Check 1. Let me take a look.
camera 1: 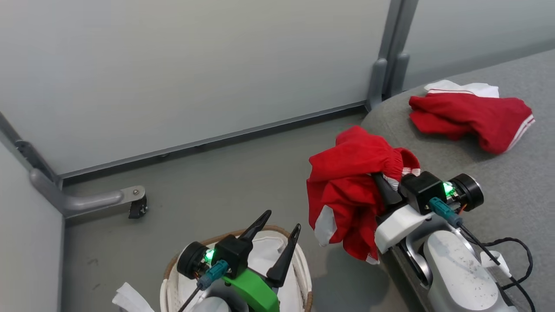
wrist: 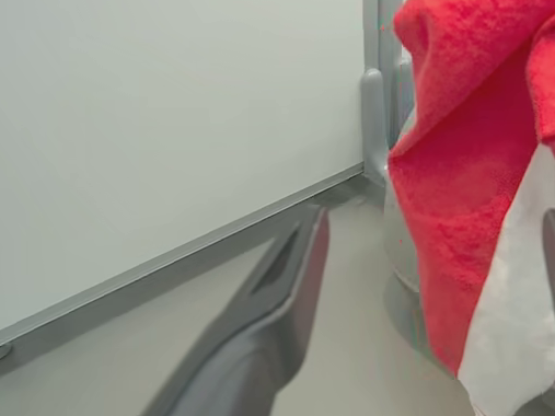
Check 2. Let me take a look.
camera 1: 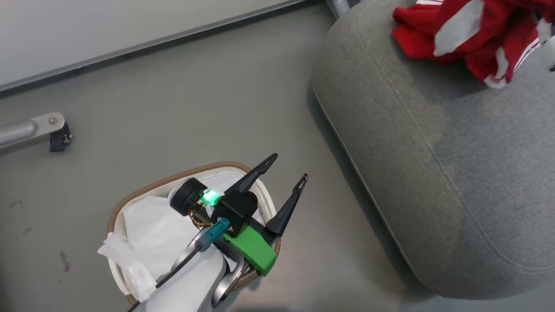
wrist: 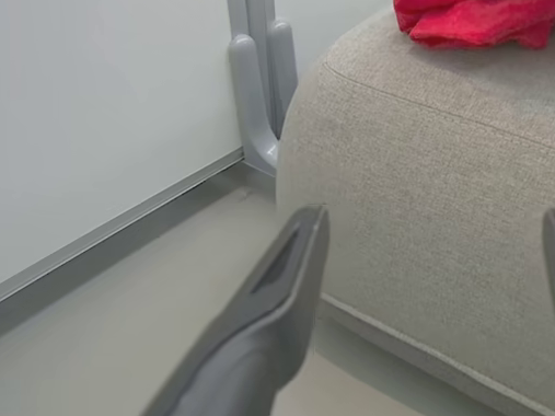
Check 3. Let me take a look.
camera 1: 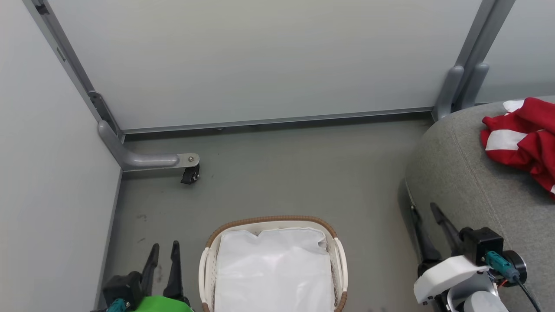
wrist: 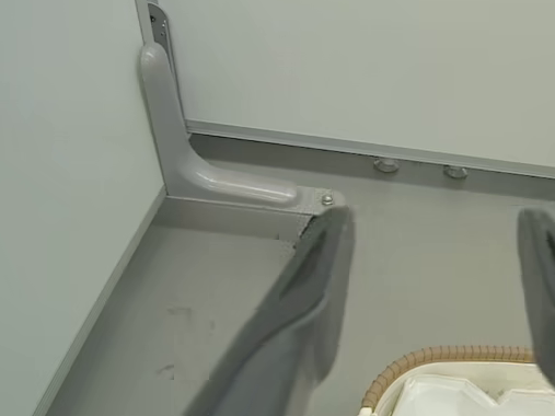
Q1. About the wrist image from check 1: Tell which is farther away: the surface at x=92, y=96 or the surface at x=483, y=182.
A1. the surface at x=92, y=96

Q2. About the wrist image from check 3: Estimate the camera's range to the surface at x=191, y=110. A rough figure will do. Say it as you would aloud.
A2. seven hundred fifty-seven millimetres

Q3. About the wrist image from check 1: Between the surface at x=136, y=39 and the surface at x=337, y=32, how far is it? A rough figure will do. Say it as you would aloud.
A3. two hundred sixty-nine millimetres

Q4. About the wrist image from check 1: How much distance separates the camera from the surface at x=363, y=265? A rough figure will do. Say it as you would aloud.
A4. seven hundred ninety-four millimetres

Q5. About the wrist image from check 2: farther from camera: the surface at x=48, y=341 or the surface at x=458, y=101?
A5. the surface at x=48, y=341

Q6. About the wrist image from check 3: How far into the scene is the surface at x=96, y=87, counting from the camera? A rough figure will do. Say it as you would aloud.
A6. four hundred ninety-seven millimetres

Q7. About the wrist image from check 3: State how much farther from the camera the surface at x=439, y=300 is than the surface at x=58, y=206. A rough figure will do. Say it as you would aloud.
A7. one hundred sixty-three millimetres

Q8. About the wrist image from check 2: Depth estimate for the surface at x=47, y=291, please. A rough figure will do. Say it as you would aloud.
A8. seven hundred seven millimetres

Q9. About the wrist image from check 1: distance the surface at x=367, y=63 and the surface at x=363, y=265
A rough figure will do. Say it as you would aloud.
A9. three hundred four millimetres

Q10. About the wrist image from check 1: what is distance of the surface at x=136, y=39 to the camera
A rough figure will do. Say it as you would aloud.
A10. six hundred seven millimetres

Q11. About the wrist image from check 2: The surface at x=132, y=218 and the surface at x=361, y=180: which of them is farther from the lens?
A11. the surface at x=132, y=218

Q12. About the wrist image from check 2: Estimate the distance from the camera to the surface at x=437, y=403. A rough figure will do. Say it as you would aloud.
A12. five hundred thirty-six millimetres

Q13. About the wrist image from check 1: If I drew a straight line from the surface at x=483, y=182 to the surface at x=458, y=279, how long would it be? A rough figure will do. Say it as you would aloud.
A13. forty-one millimetres

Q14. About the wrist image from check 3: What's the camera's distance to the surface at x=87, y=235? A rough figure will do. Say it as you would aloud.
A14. five hundred nineteen millimetres

